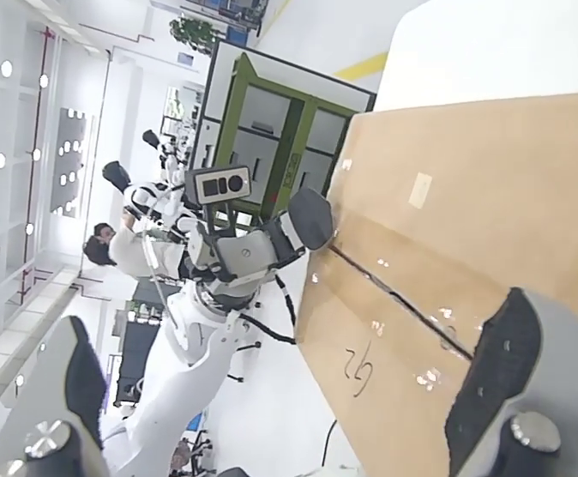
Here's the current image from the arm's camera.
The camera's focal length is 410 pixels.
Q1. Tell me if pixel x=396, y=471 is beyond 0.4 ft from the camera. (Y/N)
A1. Y

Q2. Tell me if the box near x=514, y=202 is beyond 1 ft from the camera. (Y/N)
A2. N

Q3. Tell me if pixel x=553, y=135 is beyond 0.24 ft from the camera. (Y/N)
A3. Y

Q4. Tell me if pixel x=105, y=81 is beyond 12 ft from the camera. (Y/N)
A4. Y

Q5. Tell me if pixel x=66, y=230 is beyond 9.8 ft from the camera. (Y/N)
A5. Y

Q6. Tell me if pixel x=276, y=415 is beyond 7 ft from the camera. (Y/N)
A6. Y

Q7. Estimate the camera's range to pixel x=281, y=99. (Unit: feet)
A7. 6.5 ft

